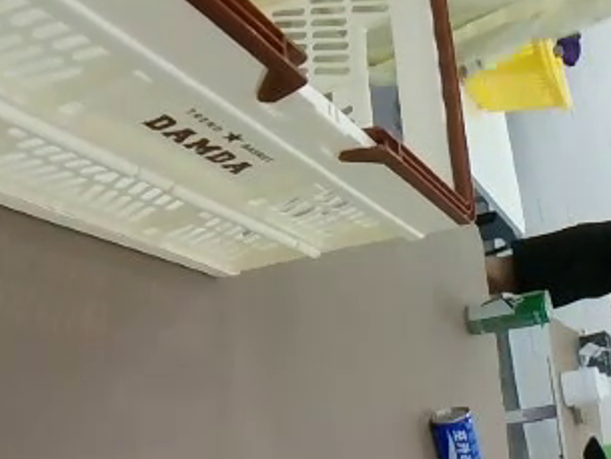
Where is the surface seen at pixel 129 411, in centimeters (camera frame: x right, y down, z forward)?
(-11.4, 11.4, 44.4)

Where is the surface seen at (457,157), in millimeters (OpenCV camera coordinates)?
(103, -50, 485)

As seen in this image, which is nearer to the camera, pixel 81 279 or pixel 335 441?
pixel 81 279

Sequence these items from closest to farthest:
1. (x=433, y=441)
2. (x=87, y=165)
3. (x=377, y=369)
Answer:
(x=87, y=165) → (x=377, y=369) → (x=433, y=441)

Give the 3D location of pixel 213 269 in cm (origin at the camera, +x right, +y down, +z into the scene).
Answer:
(-7.0, 2.9, 54.2)

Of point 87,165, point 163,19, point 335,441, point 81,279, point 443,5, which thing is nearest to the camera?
point 163,19

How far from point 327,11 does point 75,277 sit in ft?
0.975

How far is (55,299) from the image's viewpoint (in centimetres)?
41.4

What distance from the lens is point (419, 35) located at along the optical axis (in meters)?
0.521

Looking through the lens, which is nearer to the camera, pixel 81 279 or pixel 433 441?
pixel 81 279

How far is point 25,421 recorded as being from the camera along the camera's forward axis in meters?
0.370

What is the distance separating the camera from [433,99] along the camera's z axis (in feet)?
1.644

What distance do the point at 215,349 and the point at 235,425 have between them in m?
0.060

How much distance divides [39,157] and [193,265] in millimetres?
199

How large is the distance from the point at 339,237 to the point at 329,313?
242mm

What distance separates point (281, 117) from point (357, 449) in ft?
1.540

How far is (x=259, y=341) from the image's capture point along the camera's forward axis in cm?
59.0

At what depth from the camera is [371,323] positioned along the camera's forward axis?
31.02 inches

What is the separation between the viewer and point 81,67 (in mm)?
273

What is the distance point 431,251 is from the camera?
3.361ft

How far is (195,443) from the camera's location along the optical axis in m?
0.489

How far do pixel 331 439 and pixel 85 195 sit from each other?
371mm

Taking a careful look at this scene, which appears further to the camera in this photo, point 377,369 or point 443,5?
point 377,369
